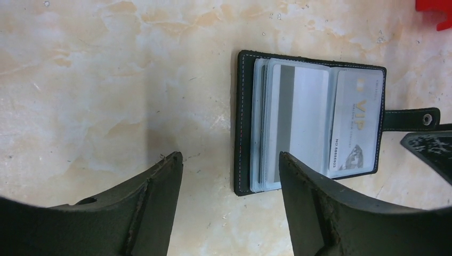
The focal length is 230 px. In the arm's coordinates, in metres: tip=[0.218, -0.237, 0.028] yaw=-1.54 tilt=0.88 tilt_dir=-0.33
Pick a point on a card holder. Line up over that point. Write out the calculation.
Card holder: at (247, 146)
Going straight down, the gripper lands at: (220, 153)
Gap right in the image ≈ 0.017 m
Gap up in the image ≈ 0.005 m
Image right, in the arm's axes = (cos(yaw), sin(yaw)) = (cos(-1.54), sin(-1.54)) = (0.031, -1.000)
Image up, in the arm's axes = (-sin(yaw), cos(yaw)) = (1.000, 0.031)
Move = gap right * image right + gap up * image up = 0.017 * (0.031, -1.000) + 0.005 * (1.000, 0.031) = (0.006, -0.017) m
New position = tip + move = (0.218, -0.237) + (0.006, -0.017) = (0.224, -0.254) m
Length of the move = sqrt(0.006^2 + (-0.017)^2) = 0.018 m
Lined up before the move (within 0.02 m)? 0.018 < 0.02, so yes
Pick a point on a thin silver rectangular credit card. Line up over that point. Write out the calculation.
Thin silver rectangular credit card: at (360, 82)
Going straight down, the gripper lands at: (220, 153)
Gap right in the image ≈ 0.125 m
Gap up in the image ≈ 0.056 m
Image right, in the arm's axes = (cos(yaw), sin(yaw)) = (cos(-1.54), sin(-1.54)) = (0.031, -1.000)
Image up, in the arm's axes = (-sin(yaw), cos(yaw)) = (1.000, 0.031)
Move = gap right * image right + gap up * image up = 0.125 * (0.031, -1.000) + 0.056 * (1.000, 0.031) = (0.060, -0.123) m
New position = tip + move = (0.218, -0.237) + (0.060, -0.123) = (0.278, -0.360) m
Length of the move = sqrt(0.060^2 + (-0.123)^2) = 0.137 m
Lined up before the move (within 0.02 m)? 0.137 >= 0.02, so no
